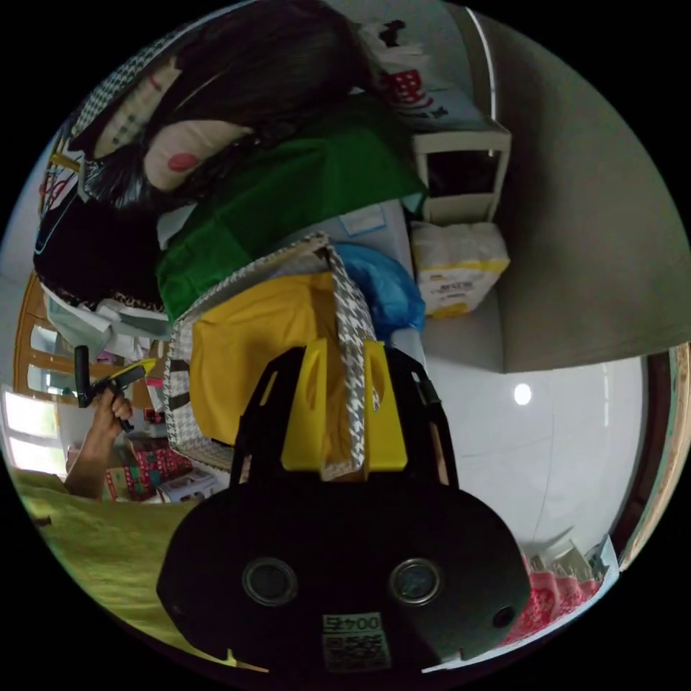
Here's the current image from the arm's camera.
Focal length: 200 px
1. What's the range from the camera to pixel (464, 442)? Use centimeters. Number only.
98.0
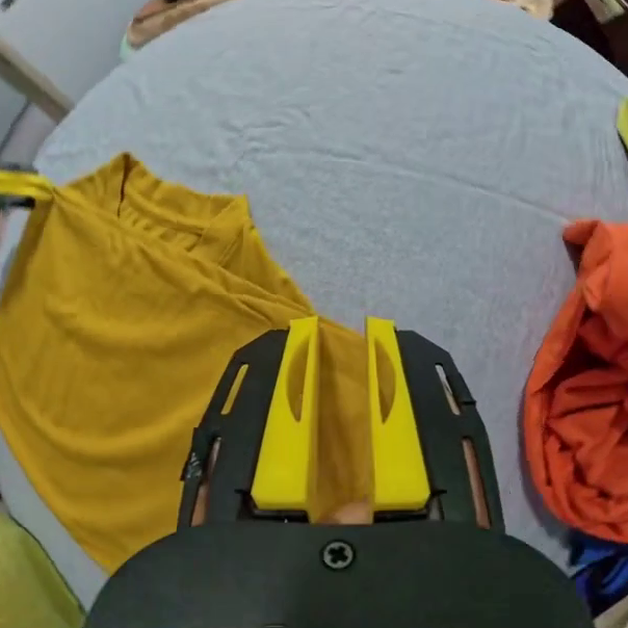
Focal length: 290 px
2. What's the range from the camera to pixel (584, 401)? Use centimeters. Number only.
17.8
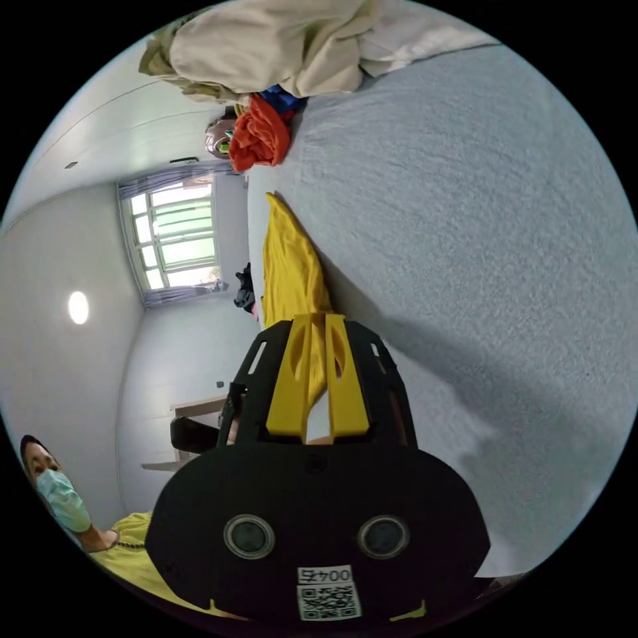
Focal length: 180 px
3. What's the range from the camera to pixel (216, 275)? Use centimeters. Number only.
493.2
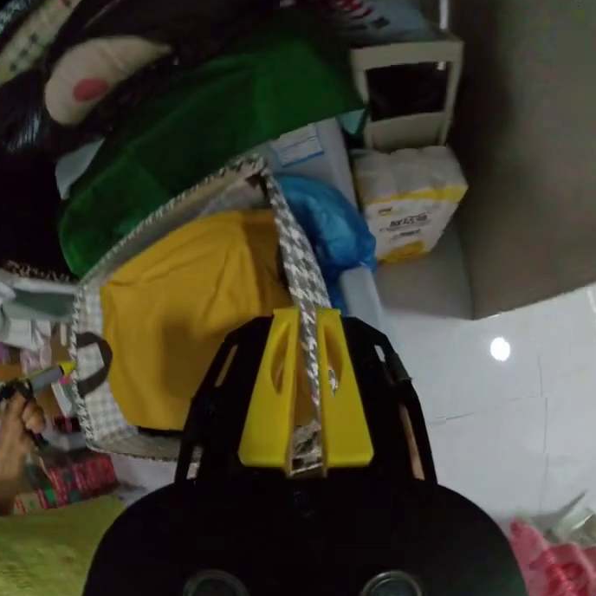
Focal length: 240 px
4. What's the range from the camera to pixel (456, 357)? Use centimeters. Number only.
99.7
